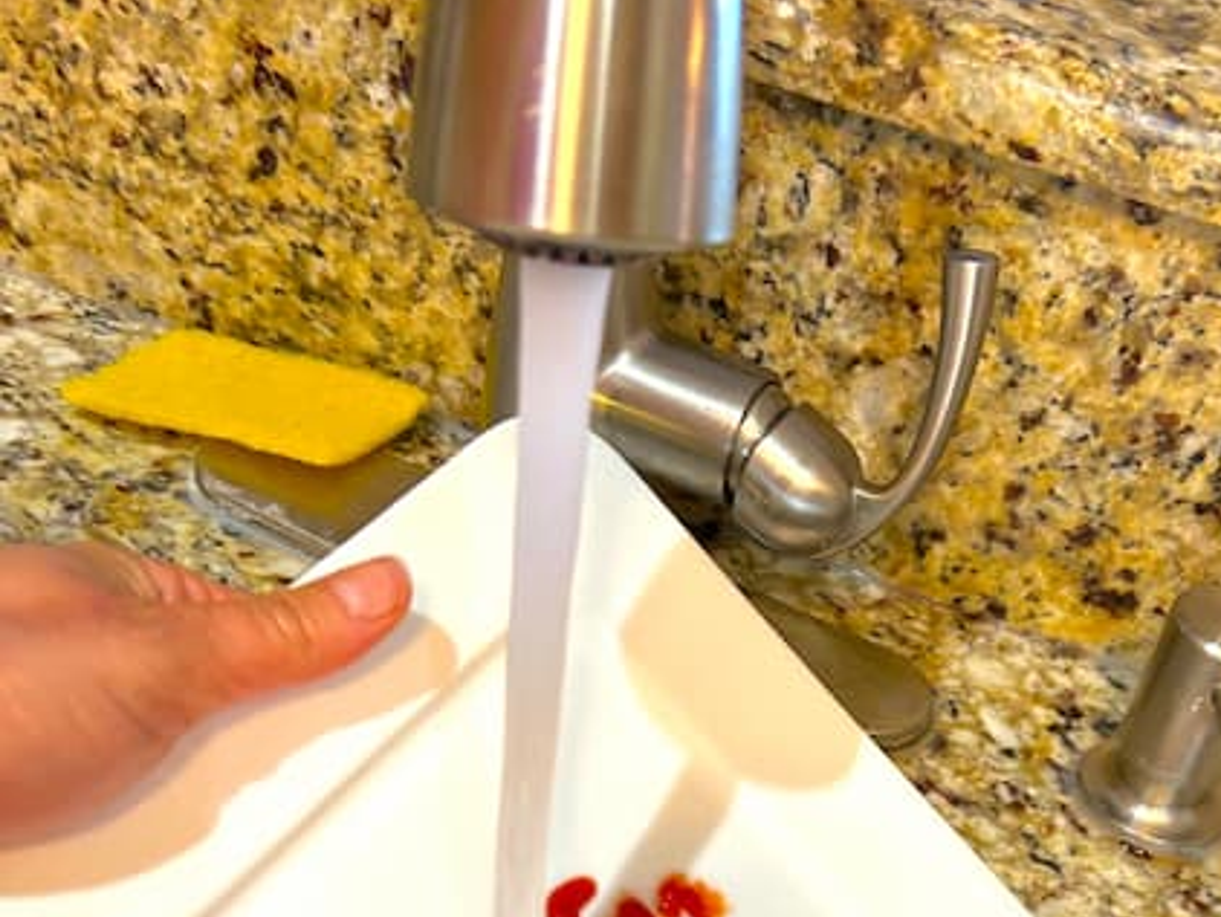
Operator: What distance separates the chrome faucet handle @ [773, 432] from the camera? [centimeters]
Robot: roughly 63.8 cm
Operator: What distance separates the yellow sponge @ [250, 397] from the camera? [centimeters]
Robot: roughly 72.9 cm
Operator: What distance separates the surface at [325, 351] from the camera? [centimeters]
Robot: roughly 76.8 cm
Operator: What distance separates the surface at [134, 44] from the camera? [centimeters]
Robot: roughly 72.3 cm
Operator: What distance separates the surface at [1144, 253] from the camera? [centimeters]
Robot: roughly 65.6 cm
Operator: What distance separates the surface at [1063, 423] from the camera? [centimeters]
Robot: roughly 69.3 cm
